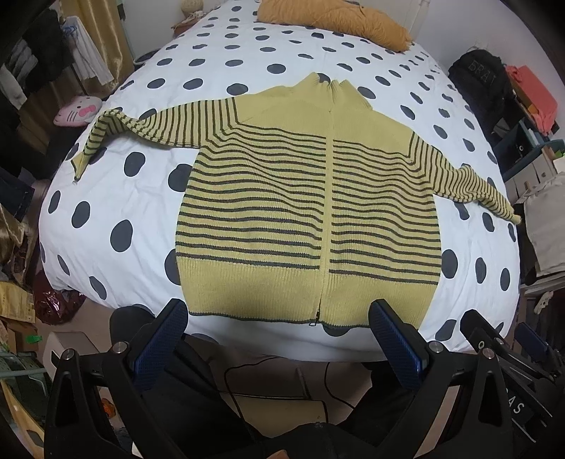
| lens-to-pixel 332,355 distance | 0.382 m |
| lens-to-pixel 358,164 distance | 0.430 m |
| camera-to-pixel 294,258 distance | 0.358 m |
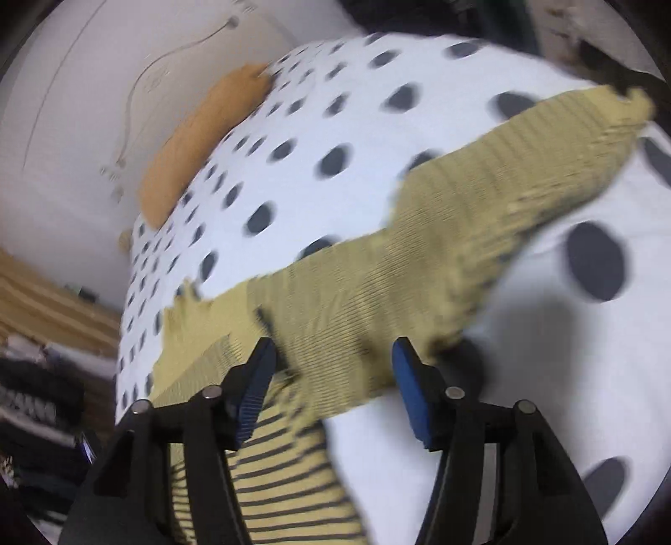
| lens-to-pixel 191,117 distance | 0.783 m |
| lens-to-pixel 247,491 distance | 0.190 m |
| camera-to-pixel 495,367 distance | 0.140 m |
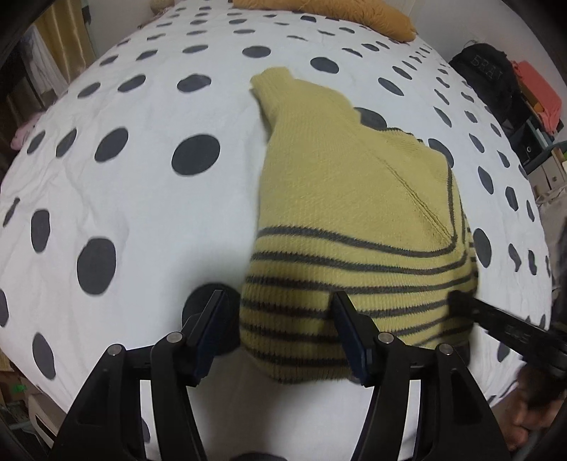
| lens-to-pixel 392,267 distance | 0.150 m |
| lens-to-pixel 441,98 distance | 0.352 m |
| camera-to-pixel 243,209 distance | 0.203 m |
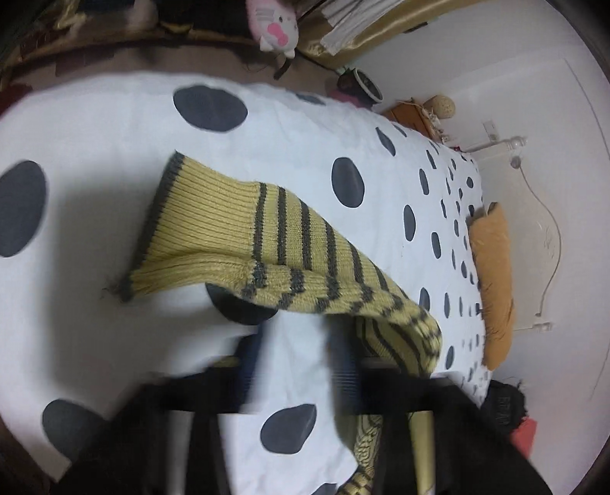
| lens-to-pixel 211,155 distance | 0.183 m |
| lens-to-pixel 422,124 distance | 1.298 m |
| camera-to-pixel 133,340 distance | 0.119 m |
